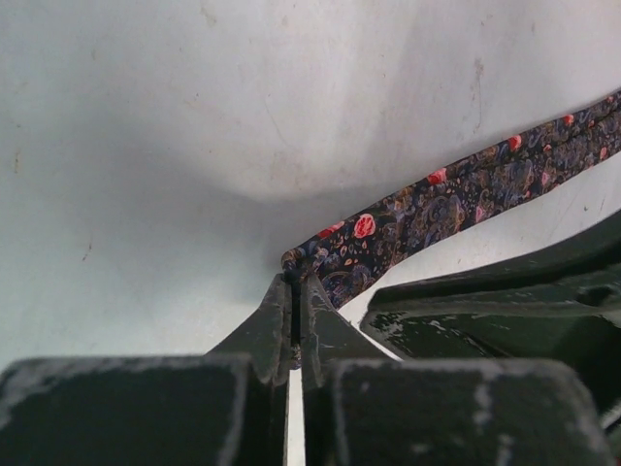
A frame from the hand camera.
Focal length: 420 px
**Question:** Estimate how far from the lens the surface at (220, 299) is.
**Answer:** Roughly 15.6 cm from the viewpoint.

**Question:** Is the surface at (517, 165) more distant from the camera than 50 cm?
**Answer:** No

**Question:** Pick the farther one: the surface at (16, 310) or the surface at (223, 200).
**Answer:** the surface at (223, 200)

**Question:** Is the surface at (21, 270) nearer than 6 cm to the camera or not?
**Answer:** No

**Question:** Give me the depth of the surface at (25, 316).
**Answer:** 11.6 cm.

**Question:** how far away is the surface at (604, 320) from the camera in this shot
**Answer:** Depth: 12.8 cm.

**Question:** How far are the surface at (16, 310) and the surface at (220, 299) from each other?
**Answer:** About 6.4 cm, straight-line.

